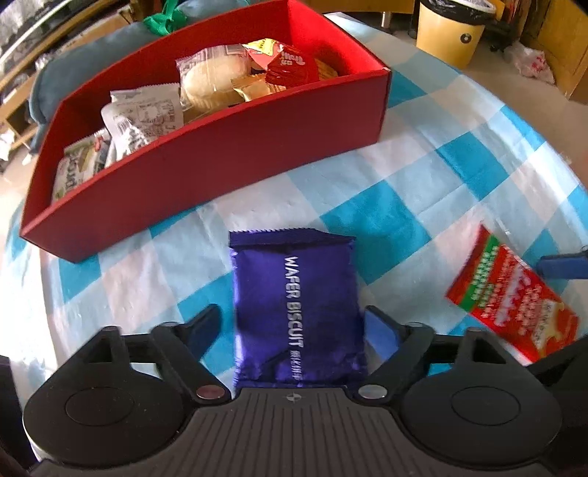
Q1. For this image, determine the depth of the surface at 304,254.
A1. 5.9 in

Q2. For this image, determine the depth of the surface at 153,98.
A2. 7.1 in

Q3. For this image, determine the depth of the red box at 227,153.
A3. 6.2 in

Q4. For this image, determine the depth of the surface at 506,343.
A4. 5.3 in

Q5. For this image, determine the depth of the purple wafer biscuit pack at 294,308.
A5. 5.6 in

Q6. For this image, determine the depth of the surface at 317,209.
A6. 7.1 in

